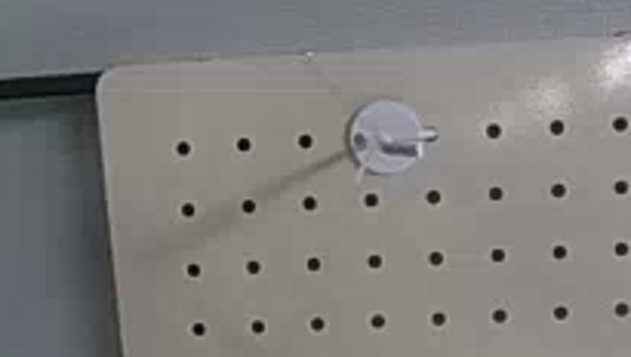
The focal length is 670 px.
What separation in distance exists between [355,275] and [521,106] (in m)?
0.11

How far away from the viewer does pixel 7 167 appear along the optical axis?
14.20 inches

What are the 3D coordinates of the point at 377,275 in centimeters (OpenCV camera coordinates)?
(2.9, 4.6, 31.2)

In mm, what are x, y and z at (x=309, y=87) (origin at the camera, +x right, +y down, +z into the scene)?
(-2, -41, 313)

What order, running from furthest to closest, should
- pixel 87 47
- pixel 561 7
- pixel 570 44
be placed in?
1. pixel 87 47
2. pixel 561 7
3. pixel 570 44

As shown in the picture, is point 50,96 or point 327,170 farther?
point 50,96

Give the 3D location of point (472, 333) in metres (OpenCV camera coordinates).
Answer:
(0.075, 0.074, 0.308)

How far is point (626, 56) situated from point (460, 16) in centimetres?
8.1

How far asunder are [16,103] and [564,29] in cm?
27.9

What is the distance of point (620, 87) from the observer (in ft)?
0.98

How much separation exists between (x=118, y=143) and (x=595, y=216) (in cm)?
22.5

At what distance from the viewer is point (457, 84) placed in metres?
0.30

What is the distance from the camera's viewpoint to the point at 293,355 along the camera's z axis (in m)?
0.32

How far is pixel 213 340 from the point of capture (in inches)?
12.68

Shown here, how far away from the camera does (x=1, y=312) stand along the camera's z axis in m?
0.36

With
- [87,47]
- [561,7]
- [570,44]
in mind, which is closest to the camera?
[570,44]

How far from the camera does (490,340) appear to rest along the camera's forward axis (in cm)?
30.7

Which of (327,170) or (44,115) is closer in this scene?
(327,170)

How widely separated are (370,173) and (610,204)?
0.368ft

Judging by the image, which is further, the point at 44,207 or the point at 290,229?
the point at 44,207

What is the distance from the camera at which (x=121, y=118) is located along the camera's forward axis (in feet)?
1.06

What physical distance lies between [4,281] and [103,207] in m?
0.07

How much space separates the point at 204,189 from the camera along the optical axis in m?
0.32
